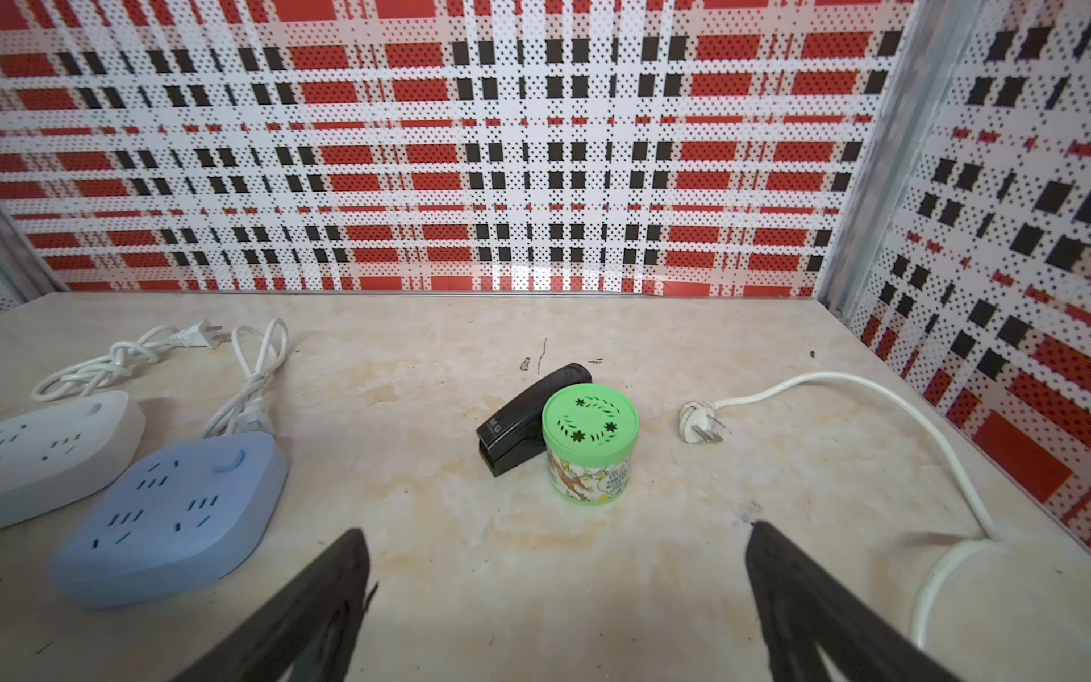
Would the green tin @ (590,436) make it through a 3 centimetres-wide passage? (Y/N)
N
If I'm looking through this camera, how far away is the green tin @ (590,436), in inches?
10.2
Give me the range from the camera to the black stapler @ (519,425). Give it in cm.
28.6
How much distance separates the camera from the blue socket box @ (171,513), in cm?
24.1
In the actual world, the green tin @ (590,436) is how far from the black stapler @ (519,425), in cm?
5.8
